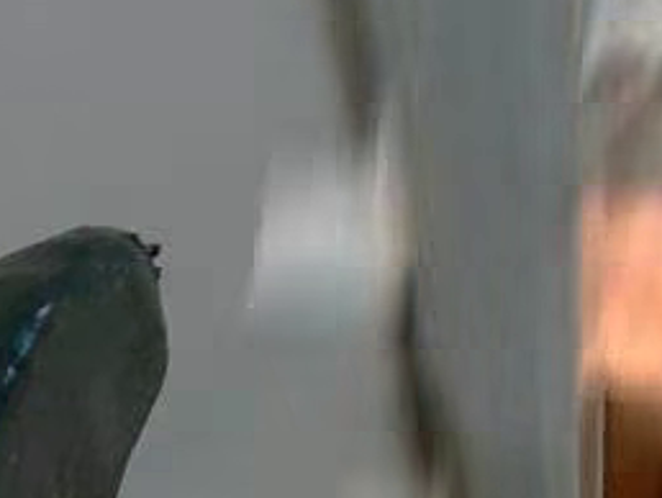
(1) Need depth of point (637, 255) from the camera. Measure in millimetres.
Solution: 836 millimetres.
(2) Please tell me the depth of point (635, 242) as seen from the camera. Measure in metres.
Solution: 0.845 metres.
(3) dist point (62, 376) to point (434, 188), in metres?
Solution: 0.147 metres.
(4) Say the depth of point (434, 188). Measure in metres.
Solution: 0.218 metres.
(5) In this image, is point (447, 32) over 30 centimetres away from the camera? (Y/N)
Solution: N.
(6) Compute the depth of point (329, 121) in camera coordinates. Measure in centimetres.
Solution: 20.9 centimetres.
